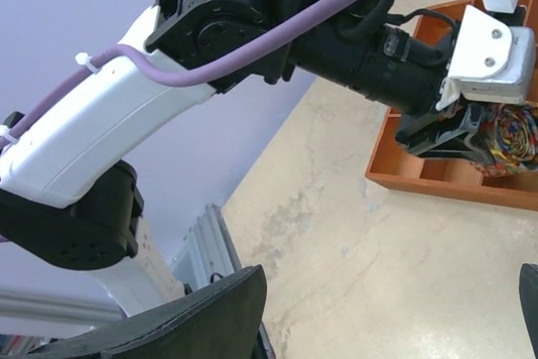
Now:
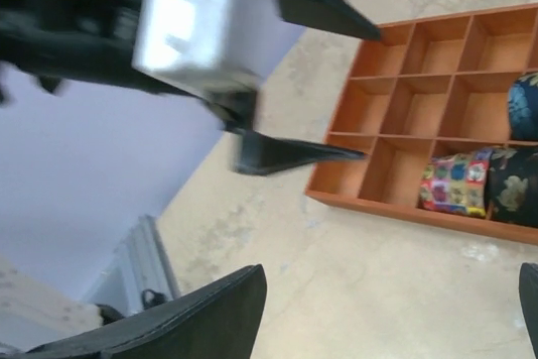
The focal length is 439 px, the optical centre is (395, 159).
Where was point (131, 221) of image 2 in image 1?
[198, 210]
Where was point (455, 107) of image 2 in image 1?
hidden
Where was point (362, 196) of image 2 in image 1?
[424, 175]
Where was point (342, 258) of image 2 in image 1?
[403, 241]
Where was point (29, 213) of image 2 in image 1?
hidden
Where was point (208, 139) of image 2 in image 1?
[267, 130]
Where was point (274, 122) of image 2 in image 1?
[332, 110]
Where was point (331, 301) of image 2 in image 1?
[394, 283]
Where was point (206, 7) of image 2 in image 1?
moved
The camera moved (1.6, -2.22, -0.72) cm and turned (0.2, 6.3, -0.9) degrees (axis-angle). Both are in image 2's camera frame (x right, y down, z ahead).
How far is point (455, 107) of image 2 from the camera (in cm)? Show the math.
In image 1: hidden, so can't triangulate
Estimated depth ≈ 52.0 cm
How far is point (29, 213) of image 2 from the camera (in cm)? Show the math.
In image 1: hidden, so can't triangulate
Estimated depth ≈ 73.3 cm
